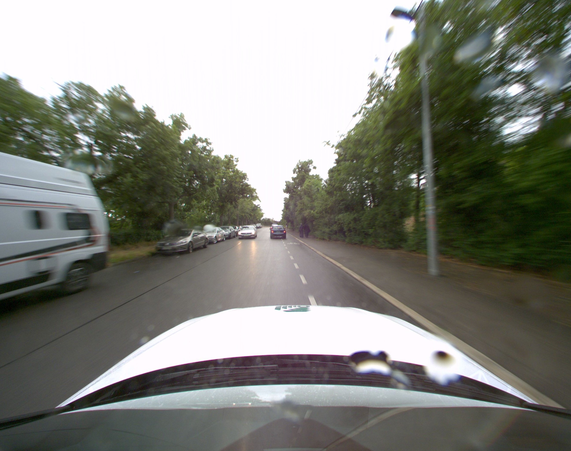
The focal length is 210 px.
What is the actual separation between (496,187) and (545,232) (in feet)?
5.22

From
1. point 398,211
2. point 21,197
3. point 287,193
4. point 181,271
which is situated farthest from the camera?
point 287,193

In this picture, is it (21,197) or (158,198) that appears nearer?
(21,197)

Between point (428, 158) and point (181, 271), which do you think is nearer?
point (428, 158)

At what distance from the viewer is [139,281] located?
5.99m

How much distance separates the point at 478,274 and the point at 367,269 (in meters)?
2.84

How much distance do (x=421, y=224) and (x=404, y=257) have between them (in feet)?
9.12

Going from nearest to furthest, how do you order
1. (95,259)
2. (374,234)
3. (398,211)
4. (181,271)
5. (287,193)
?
(95,259)
(181,271)
(398,211)
(374,234)
(287,193)

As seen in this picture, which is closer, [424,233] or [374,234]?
[424,233]

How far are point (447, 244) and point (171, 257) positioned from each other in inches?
512

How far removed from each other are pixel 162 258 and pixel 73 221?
6360 mm

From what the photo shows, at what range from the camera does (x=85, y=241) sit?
5.45 metres

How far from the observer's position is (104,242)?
19.8 ft

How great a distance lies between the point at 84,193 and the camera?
18.5 feet

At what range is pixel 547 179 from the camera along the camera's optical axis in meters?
4.66

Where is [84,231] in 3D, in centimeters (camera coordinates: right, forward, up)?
(-519, 540, -19)

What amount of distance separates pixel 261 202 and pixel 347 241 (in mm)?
47966

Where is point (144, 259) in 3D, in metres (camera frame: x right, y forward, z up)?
(-7.25, 10.69, -1.73)

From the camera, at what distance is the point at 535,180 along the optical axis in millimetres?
4729

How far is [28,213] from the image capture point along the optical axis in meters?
4.24

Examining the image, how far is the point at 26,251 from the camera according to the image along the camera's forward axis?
4.15 m

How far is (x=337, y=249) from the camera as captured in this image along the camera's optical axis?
1223 centimetres

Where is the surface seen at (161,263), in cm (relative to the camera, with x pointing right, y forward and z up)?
(-533, 889, -163)
